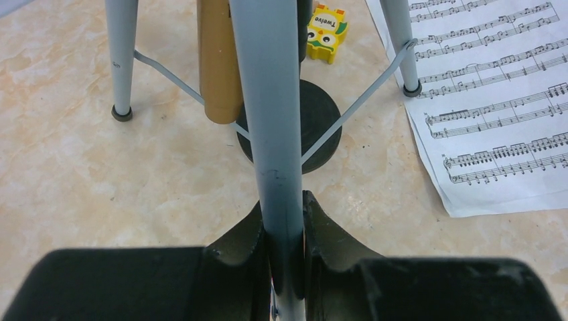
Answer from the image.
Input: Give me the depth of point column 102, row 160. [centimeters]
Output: 30.3 centimeters
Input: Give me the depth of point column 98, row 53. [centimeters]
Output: 35.1 centimeters
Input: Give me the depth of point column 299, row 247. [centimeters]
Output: 9.7 centimeters
